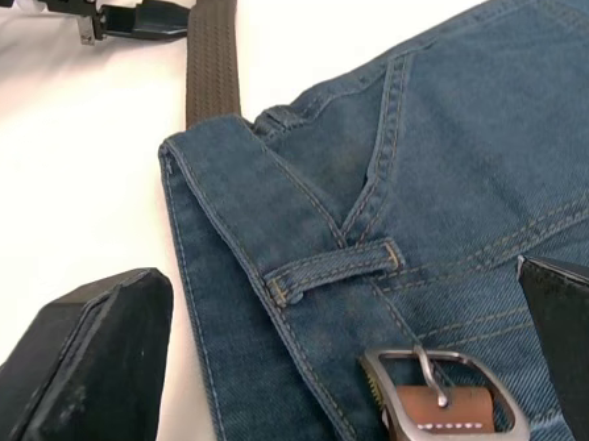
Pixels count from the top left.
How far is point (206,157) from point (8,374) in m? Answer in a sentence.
As the crow flies, point (206,157) to point (8,374) is 0.186 meters.
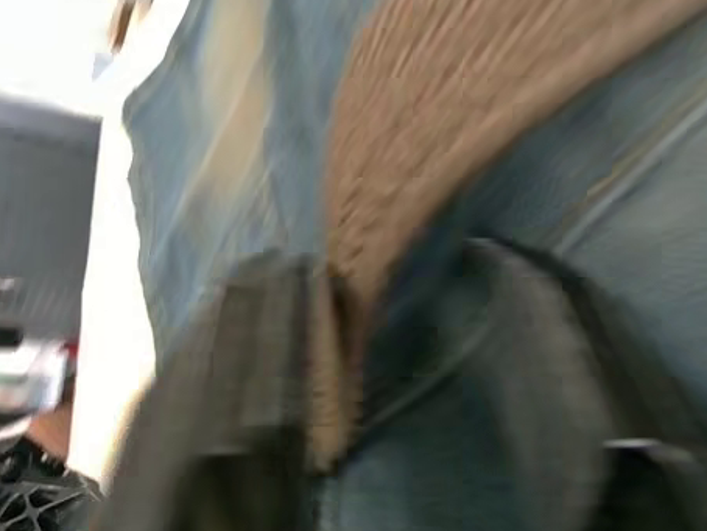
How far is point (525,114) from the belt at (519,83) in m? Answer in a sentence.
As the crow flies, point (525,114) to the belt at (519,83) is 0.004 meters.
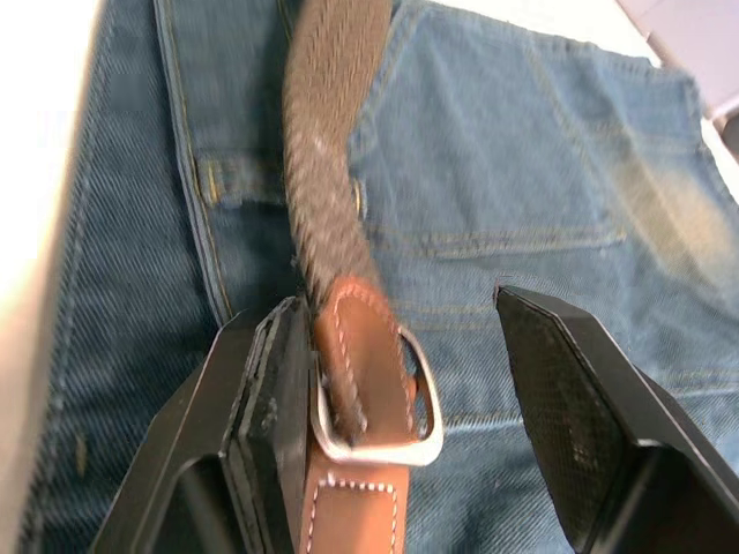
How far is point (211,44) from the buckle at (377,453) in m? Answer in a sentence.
As the crow flies, point (211,44) to the buckle at (377,453) is 0.143 meters.
